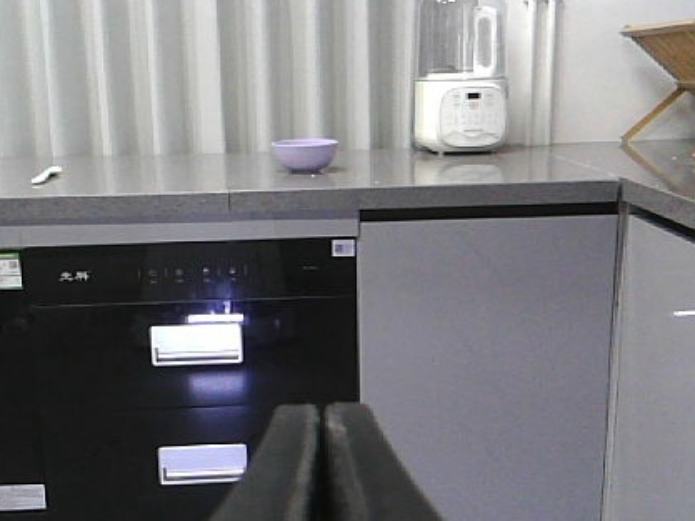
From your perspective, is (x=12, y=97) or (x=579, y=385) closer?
(x=579, y=385)

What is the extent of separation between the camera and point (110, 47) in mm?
1959

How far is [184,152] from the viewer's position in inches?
80.70

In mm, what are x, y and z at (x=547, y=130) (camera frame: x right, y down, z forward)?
(486, -317, 2035)

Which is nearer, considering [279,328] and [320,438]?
[320,438]

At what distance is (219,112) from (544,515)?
1.155 metres

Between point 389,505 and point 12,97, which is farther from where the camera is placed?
point 12,97

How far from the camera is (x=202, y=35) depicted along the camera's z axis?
1.962 m

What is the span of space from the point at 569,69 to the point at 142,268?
116.2cm

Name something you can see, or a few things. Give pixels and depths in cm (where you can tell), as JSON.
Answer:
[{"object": "small pale spoon", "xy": [45, 173]}, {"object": "white blender", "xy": [460, 47], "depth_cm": 186.8}, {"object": "lavender bowl", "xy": [304, 153], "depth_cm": 157.5}]

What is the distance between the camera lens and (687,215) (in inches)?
48.05

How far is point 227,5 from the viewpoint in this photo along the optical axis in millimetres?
1965

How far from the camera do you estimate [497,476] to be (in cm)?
158.6

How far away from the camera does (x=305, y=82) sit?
2005 mm

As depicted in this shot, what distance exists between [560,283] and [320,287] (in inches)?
16.86

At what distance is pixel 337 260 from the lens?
1.463 m

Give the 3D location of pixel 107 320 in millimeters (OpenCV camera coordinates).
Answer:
(-426, 107, 1462)

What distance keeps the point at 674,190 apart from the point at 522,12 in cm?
83.3
